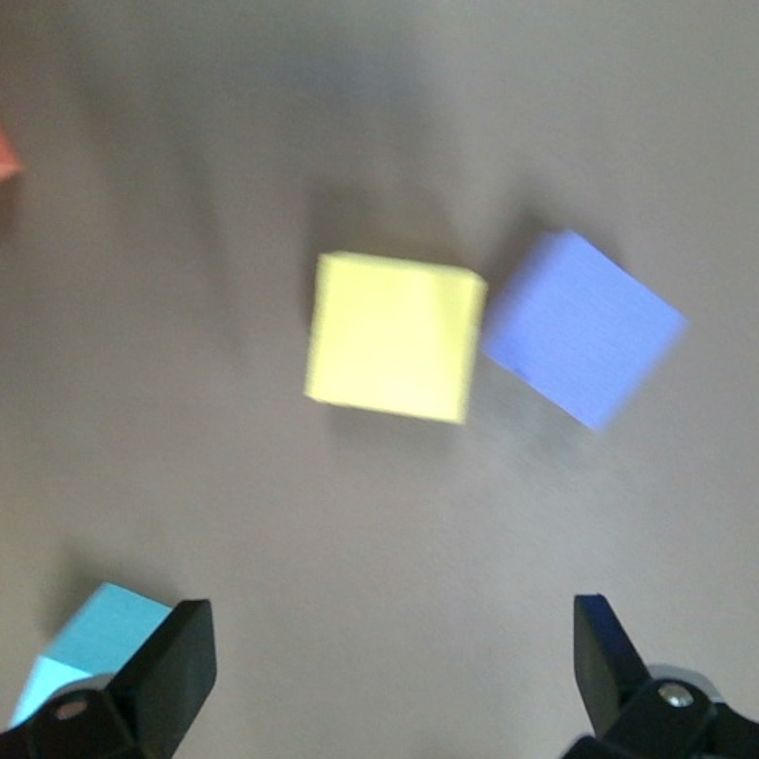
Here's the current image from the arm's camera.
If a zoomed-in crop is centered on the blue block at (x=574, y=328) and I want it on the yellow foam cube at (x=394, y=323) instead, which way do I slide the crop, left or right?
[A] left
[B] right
A

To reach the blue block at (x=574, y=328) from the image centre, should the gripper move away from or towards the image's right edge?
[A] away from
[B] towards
B

